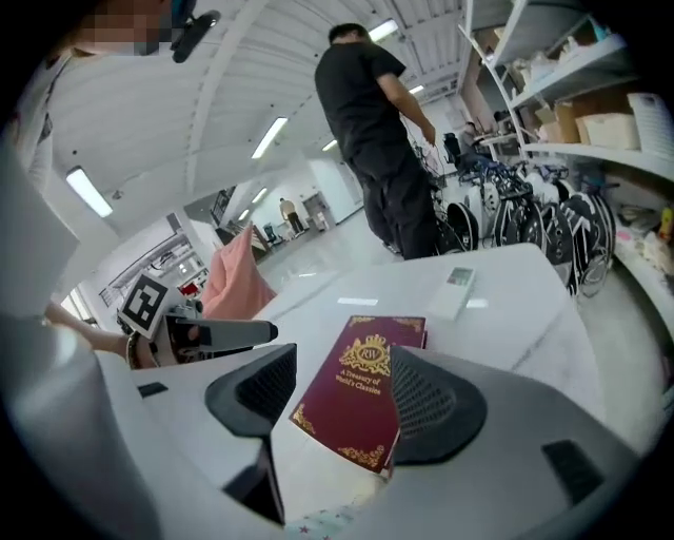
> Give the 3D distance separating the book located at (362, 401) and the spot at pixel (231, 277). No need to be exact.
Straight line: 84 centimetres.
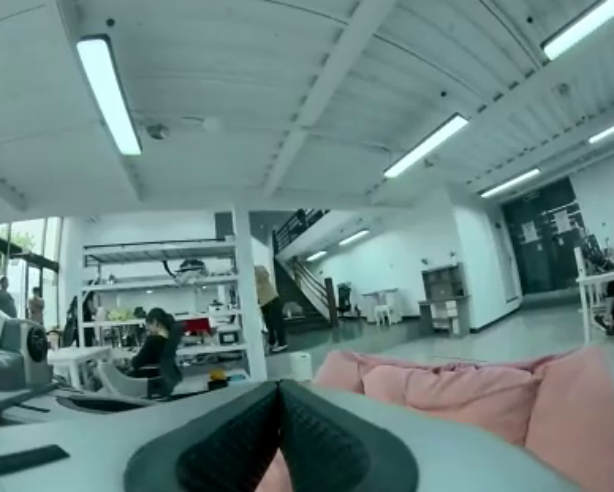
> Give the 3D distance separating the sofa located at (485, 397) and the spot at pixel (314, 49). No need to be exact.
Straight line: 228 centimetres.
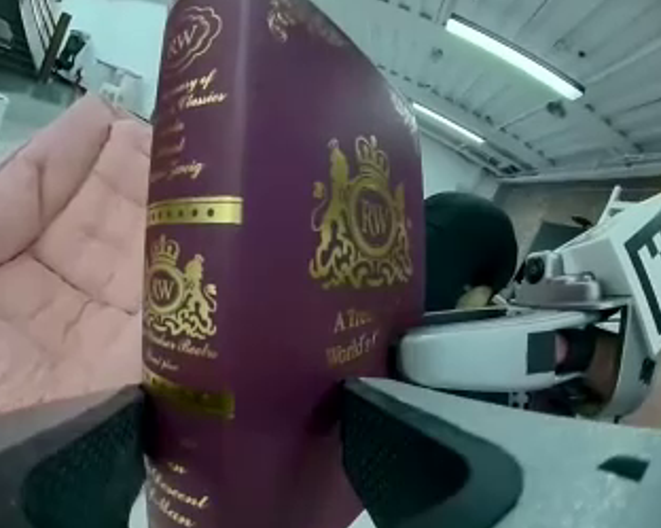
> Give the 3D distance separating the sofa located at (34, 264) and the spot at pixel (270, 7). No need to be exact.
Straight line: 85 centimetres.
